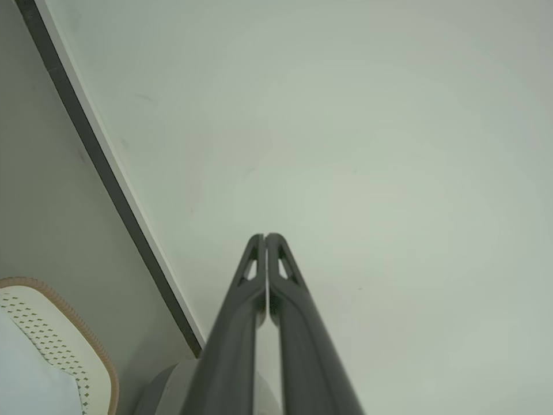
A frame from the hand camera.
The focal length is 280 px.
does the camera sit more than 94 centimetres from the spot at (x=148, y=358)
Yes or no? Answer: No.
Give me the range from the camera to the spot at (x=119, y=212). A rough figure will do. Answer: 73 centimetres.
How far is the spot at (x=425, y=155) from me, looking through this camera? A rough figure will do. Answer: 63 centimetres.
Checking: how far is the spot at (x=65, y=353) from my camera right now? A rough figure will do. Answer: 41 centimetres.
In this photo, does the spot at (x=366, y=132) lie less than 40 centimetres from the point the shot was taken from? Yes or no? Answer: No.
